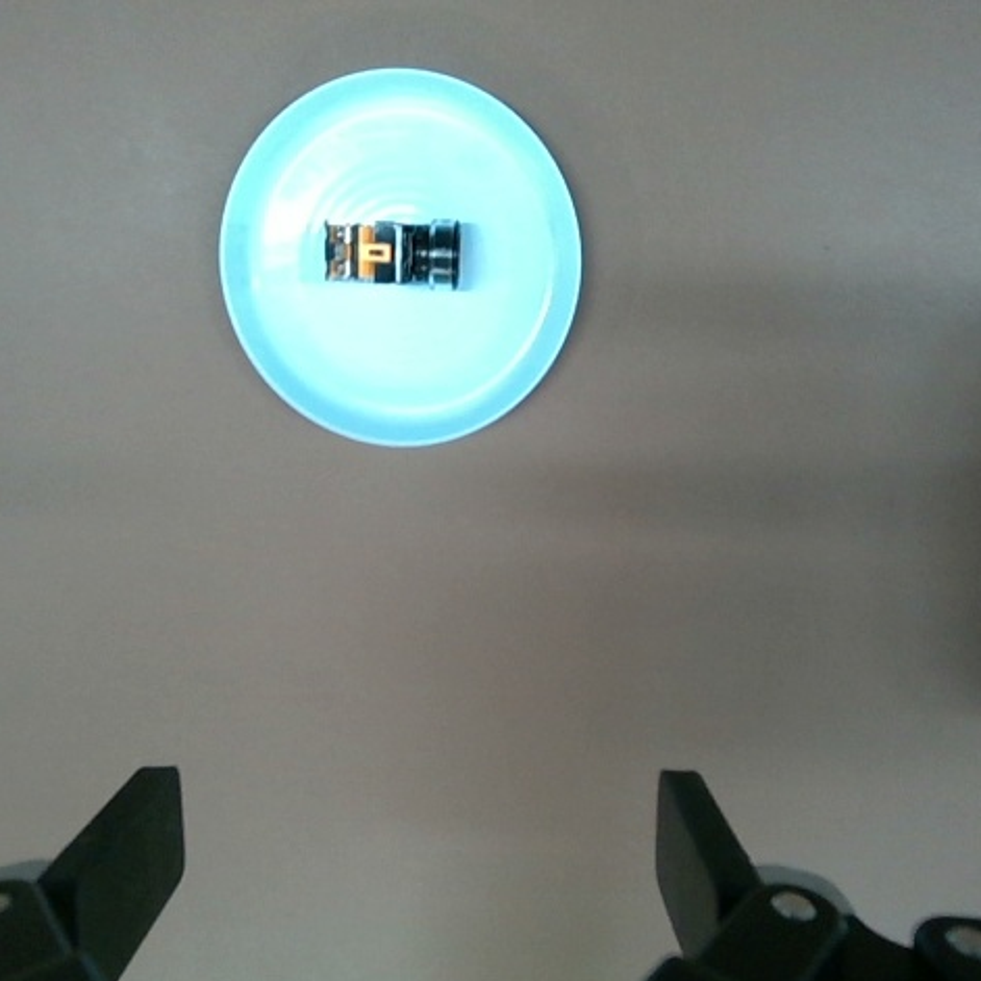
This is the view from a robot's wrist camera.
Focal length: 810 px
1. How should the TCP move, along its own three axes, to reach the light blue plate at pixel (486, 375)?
right: 1.8cm, up: 10.9cm and forward: 28.3cm
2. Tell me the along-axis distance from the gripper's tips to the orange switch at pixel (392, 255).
24.2cm
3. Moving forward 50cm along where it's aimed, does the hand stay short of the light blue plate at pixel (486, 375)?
no
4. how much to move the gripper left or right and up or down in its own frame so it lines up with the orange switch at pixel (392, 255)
left: 2.8cm and up: 16.5cm
